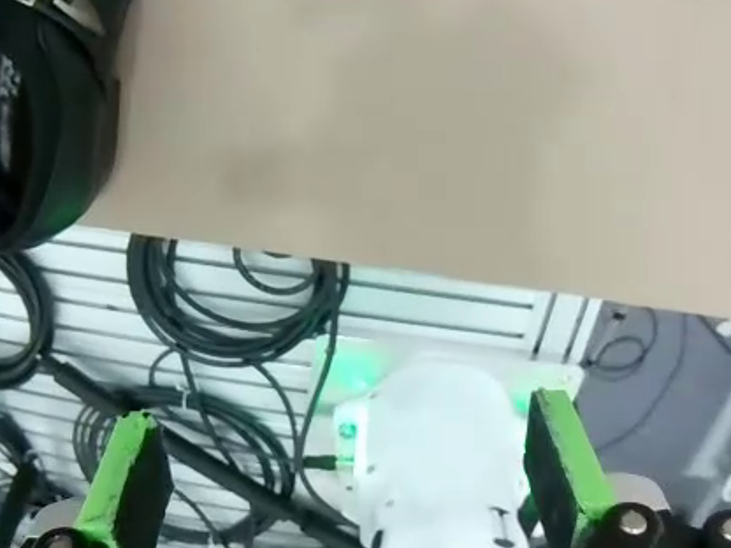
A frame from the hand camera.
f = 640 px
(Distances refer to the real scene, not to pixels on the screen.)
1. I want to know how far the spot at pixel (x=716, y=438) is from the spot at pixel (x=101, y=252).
About 168.3 centimeters
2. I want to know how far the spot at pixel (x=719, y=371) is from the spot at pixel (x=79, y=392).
About 151.4 centimeters
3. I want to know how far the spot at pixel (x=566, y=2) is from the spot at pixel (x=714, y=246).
About 16.9 centimeters
